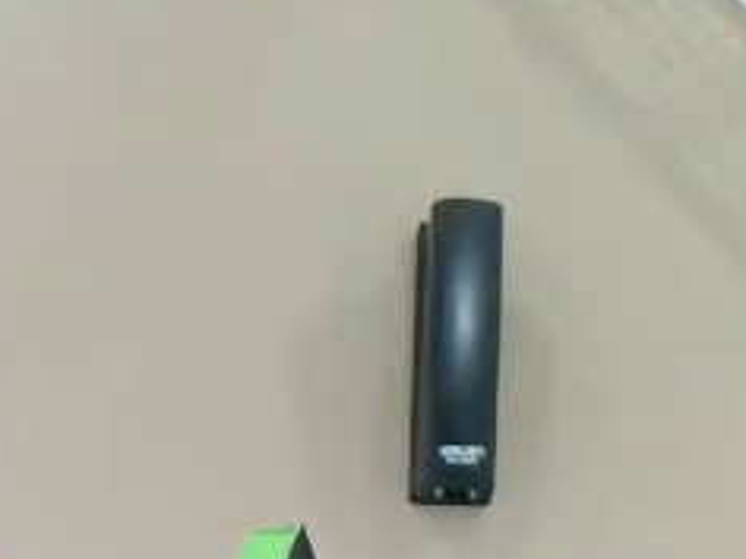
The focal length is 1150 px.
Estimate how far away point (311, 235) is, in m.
0.482
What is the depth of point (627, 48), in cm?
54.4
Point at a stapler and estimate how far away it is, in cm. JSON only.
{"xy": [456, 358], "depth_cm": 42.0}
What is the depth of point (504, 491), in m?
0.454
